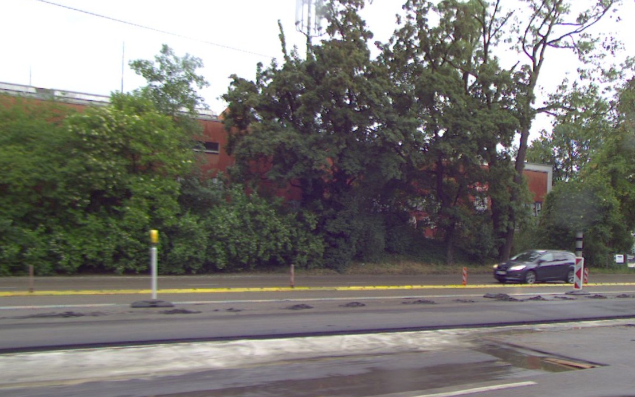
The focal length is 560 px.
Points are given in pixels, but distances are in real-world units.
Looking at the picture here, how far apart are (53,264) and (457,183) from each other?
776 inches

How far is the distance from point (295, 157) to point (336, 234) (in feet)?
13.1

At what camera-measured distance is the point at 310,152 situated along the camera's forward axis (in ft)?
78.6

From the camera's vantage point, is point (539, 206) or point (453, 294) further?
point (539, 206)

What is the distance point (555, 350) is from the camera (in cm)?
819

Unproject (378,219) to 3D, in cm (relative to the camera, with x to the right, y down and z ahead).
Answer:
(322, 109, 2940)

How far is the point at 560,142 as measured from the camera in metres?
67.1

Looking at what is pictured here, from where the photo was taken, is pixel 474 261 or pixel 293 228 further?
pixel 474 261

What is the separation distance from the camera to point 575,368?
270 inches

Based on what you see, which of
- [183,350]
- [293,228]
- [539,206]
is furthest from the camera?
[539,206]

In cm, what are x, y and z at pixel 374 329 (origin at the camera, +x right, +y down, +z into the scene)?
(100, 220, 964)

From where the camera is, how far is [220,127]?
28.2 m

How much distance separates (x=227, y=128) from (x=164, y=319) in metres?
18.5

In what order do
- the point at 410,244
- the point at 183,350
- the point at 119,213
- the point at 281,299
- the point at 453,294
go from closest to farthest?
1. the point at 183,350
2. the point at 281,299
3. the point at 453,294
4. the point at 119,213
5. the point at 410,244

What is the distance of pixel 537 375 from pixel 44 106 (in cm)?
3733

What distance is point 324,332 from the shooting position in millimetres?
9228

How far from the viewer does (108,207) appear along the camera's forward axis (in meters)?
23.3

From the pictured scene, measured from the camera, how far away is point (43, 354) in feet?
23.6

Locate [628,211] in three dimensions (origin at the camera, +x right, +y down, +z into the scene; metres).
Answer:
(21.62, 0.80, 37.97)

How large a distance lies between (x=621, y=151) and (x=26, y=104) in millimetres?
35506

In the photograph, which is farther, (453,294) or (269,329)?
(453,294)

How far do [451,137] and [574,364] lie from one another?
2015cm

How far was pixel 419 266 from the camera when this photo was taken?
27.9 m
